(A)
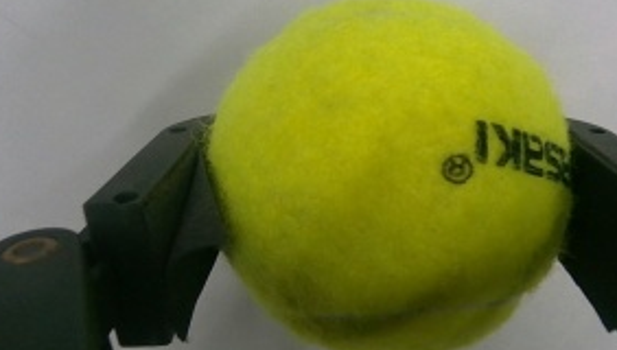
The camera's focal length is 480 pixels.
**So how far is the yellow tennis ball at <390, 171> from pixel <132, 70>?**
About 3.0 inches.

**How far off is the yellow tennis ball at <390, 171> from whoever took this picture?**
About 3.0 inches.

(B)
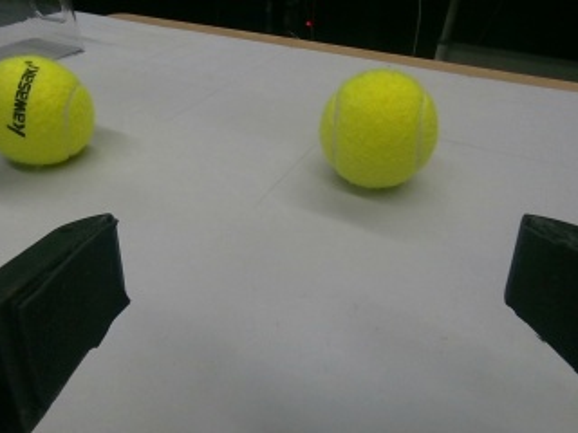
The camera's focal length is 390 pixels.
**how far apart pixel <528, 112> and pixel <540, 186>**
About 4.6 inches.

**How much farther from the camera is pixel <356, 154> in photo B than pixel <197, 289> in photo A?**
4.4 inches.

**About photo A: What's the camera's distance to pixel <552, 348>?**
About 5.4 inches.

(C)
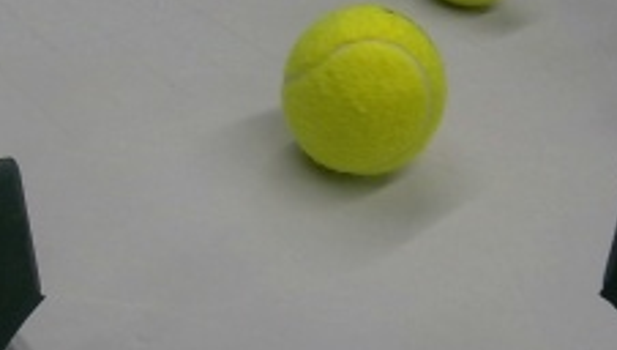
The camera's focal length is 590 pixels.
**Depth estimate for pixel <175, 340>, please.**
About 6.9 inches.

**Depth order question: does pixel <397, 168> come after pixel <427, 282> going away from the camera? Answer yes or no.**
Yes.

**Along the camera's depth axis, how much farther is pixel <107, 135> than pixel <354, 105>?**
About 1.4 inches.

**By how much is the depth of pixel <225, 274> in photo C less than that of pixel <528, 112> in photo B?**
5.2 inches.

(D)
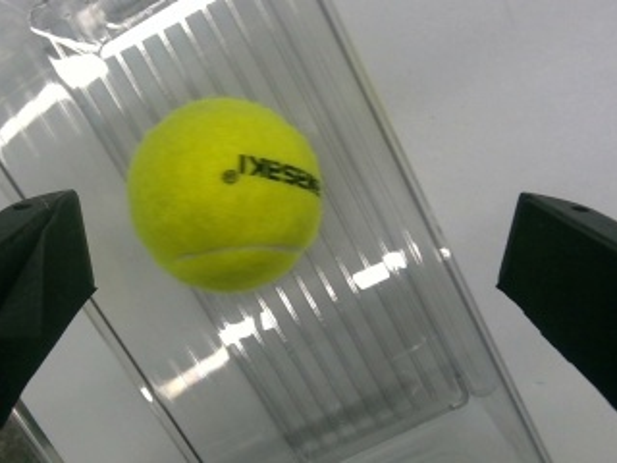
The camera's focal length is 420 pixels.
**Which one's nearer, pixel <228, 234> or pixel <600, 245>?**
Pixel <600, 245>.

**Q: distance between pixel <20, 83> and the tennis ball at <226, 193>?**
About 4.8 inches.

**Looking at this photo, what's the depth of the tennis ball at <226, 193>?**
About 4.5 inches.

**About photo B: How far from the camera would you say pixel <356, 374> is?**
About 5.7 inches.

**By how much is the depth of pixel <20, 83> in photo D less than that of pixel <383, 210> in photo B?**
2.3 inches.

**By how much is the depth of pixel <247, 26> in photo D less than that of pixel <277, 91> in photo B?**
7.4 inches.

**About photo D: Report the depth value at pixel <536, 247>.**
About 3.4 inches.

